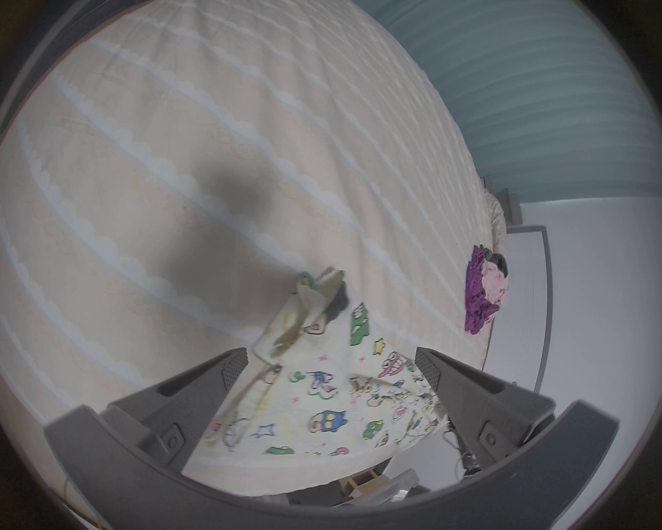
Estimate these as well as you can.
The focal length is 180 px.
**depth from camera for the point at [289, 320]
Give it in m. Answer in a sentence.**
From where the picture was taken, the point at [289, 320] is about 0.162 m away.

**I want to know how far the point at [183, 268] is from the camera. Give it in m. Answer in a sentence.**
From the viewpoint of this photo, the point at [183, 268] is 0.115 m away.

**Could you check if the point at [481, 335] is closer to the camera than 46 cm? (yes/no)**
no

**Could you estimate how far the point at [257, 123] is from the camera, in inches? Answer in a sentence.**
The camera is separated from the point at [257, 123] by 5.7 in.

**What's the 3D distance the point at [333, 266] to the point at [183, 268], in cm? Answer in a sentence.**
The segment joining the point at [333, 266] and the point at [183, 268] has a length of 14.2 cm.

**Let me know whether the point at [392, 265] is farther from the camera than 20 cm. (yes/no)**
yes

